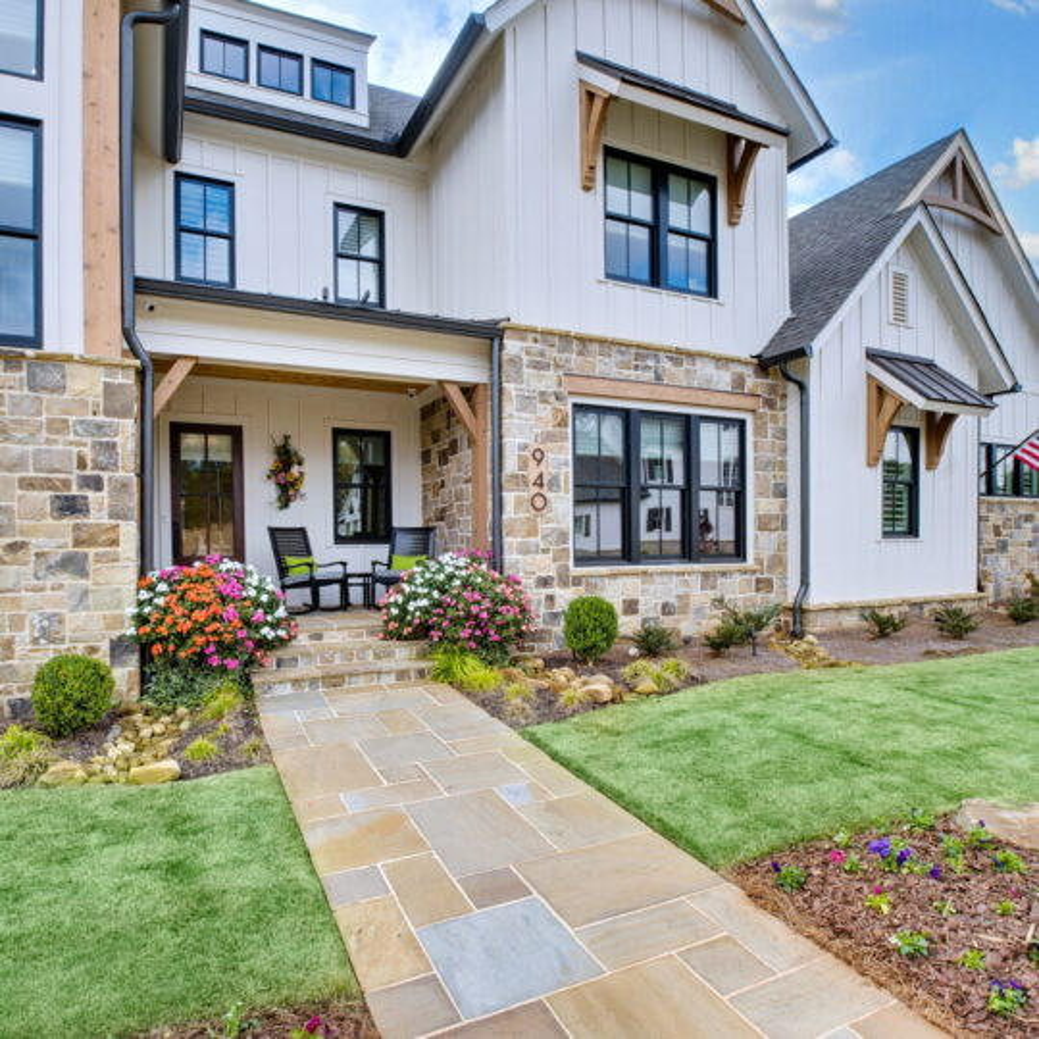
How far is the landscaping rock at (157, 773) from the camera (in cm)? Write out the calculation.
Opposite edges: (127, 778), (180, 768)
Physical size ≈ 30.5 cm
Size in the image = √((180 − 127)² + (778 − 768)²) = 54 px
Focal length ≈ 680 px
Depth = focal length × physical size / size in the image = 680 × 30.5 / 54 = 384.1 cm
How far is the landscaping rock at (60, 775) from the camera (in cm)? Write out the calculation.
Opposite edges: (38, 781), (87, 777)
Physical size ≈ 27.9 cm
Size in the image = √((87 − 38)² + (781 − 777)²) = 49 px
Depth = focal length × physical size / size in the image = 680 × 27.9 / 49 = 387.2 cm
